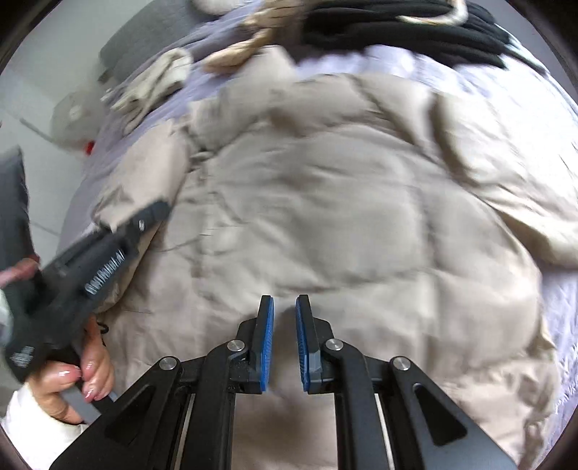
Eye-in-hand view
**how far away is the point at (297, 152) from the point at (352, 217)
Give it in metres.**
Around 0.07 m.

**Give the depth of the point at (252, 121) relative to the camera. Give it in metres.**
Around 0.17 m.

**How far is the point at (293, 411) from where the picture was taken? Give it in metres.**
Around 0.09 m.

